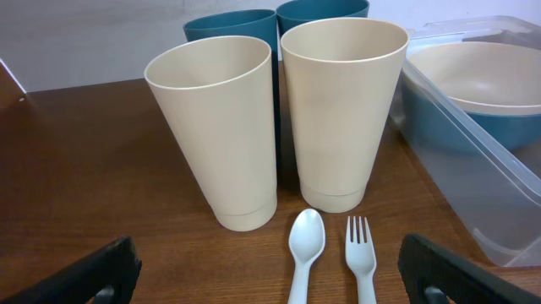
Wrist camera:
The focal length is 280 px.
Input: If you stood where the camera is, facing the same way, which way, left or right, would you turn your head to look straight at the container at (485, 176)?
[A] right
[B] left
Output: A
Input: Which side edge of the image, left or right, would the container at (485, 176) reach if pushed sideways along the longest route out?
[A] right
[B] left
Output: B
